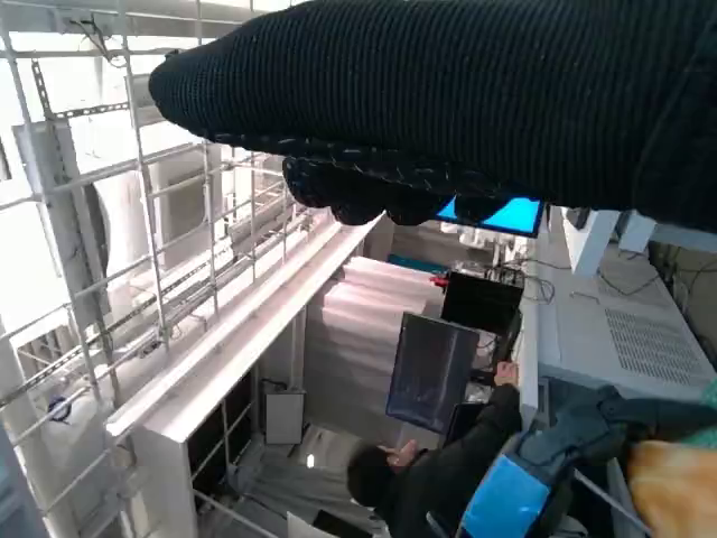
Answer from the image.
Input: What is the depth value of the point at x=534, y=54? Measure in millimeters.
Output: 63 millimeters
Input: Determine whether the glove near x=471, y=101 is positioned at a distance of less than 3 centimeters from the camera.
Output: no
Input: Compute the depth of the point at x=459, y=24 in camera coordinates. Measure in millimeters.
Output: 67 millimeters
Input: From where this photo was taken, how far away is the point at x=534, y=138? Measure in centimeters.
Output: 6.5 centimeters
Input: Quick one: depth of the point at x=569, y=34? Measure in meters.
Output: 0.061 meters
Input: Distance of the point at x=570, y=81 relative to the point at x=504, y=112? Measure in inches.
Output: 0.4 inches
